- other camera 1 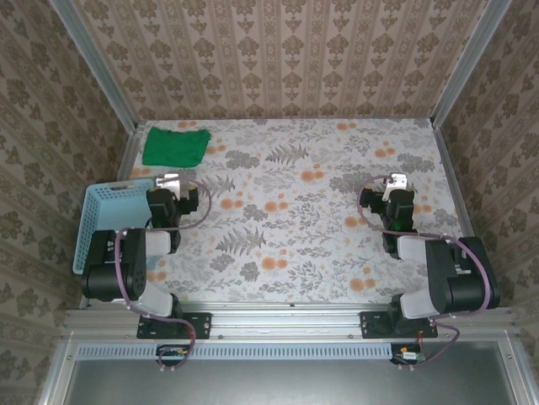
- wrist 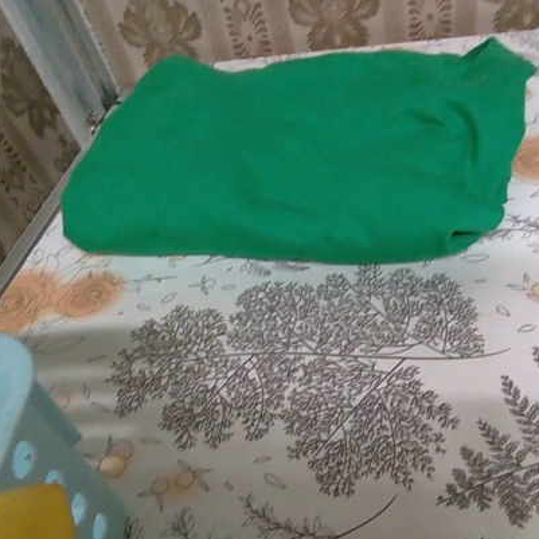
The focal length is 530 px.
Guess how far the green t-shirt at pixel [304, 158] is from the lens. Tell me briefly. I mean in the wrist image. About 242 millimeters from the camera.
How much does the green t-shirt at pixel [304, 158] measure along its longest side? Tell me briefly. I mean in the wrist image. Probably 211 millimeters.
